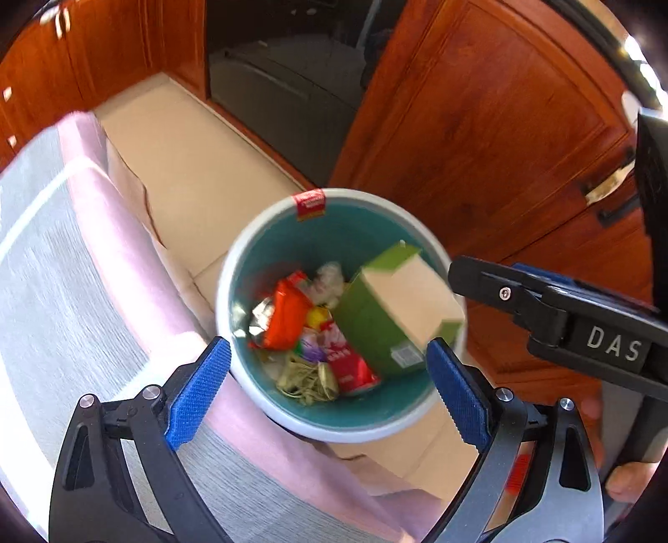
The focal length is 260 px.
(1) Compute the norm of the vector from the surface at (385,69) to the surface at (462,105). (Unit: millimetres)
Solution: I get 127 mm.
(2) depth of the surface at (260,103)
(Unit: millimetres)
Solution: Roughly 556 mm from the viewpoint.
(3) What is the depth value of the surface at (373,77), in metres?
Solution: 0.320 m, roughly.
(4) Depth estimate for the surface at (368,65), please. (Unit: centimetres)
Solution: Approximately 31.0 cm.
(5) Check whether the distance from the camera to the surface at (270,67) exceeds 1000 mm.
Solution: no
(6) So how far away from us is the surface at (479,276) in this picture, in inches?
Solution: Roughly 4.0 in.
